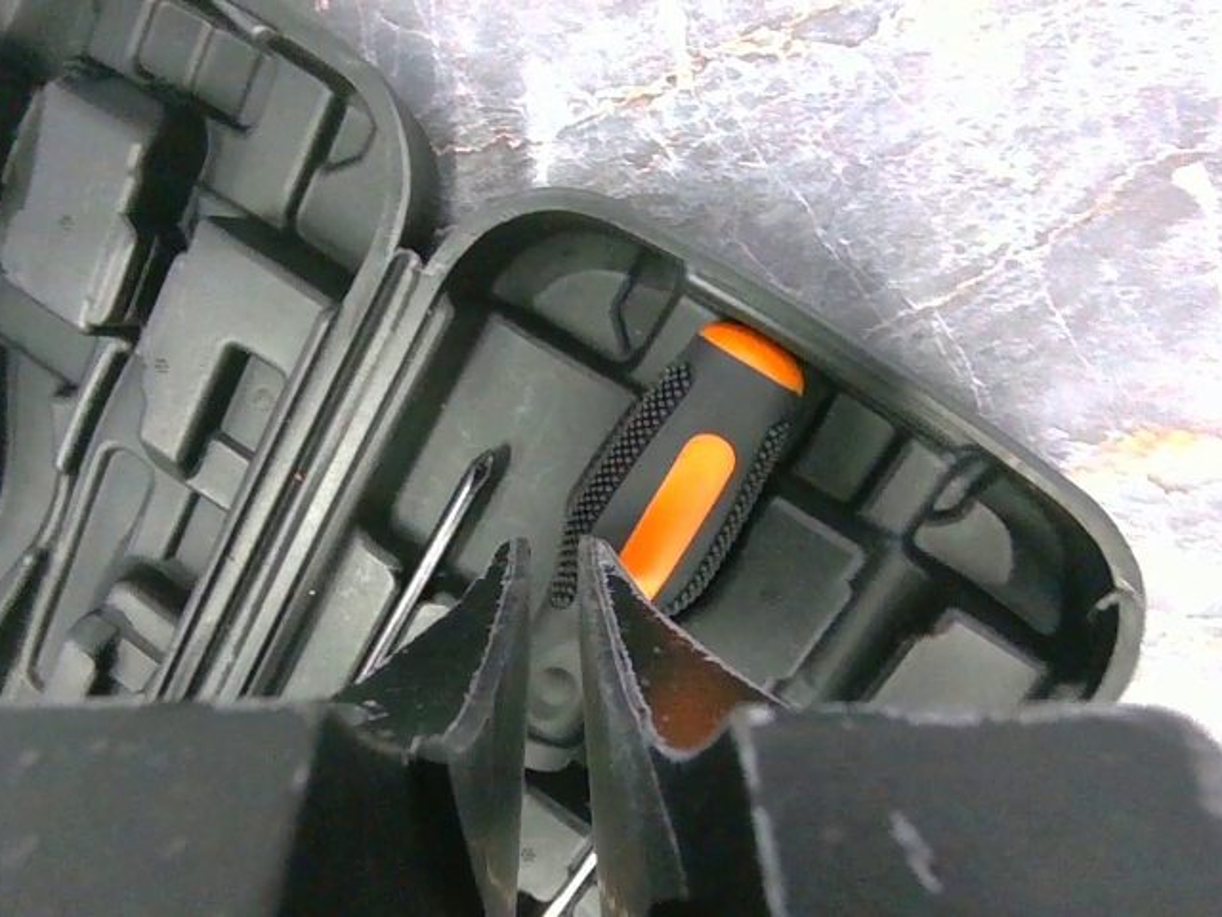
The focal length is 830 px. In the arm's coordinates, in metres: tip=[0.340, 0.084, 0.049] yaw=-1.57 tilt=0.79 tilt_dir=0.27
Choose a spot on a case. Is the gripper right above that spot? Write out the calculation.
Case: pixel (147, 381)
Spot straight below the gripper: (603, 515)
Error right in the image ≈ -0.102 m
Error up in the image ≈ 0.031 m
Image right, in the arm's axes = (cos(yaw), sin(yaw)) = (cos(-1.57), sin(-1.57)) = (0.001, -1.000)
Image up, in the arm's axes = (-sin(yaw), cos(yaw)) = (1.000, 0.001)
Move = error right · image right + error up · image up = -0.102 · (0.001, -1.000) + 0.031 · (1.000, 0.001) = (0.031, 0.102) m
New position = tip + move = (0.340, 0.084) + (0.031, 0.102) = (0.371, 0.186) m
Length of the move = √(0.031² + 0.102²) = 0.107 m
Lined up (within 0.02 m)? 0.107 ≥ 0.02, so no
